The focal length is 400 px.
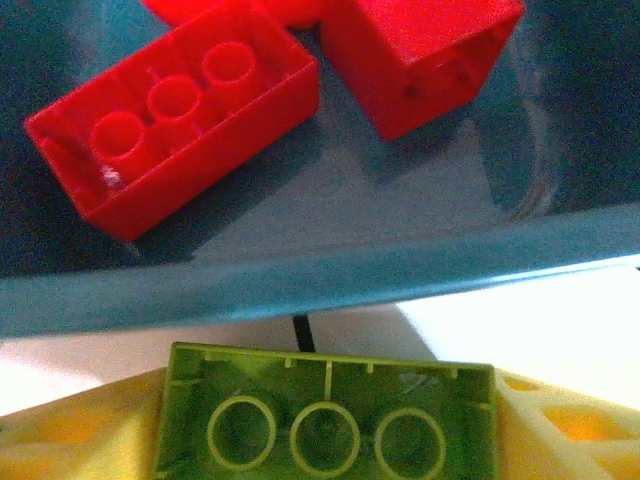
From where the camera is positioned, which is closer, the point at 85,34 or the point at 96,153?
the point at 96,153

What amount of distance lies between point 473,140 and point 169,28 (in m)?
0.10

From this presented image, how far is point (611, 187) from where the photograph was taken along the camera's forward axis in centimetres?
9.3

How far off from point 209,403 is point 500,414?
0.06m

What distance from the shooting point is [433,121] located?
0.373 feet

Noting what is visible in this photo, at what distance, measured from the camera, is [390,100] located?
3.83 inches

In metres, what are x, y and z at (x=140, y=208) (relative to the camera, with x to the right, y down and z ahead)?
(-0.042, -0.008, 0.094)

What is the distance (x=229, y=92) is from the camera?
0.10m

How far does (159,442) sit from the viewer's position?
7.5 centimetres

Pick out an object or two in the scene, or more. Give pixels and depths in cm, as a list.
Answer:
- lime brick (325, 401): 7.4 cm

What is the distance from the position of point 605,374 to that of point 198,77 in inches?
4.92

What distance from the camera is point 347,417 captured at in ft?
0.24

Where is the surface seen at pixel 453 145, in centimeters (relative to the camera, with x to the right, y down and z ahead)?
(3.8, -2.7, 11.1)

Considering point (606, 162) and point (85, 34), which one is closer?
point (606, 162)

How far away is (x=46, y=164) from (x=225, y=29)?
2.20 inches

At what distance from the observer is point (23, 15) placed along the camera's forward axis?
10.3 cm

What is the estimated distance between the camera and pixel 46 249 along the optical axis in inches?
3.44
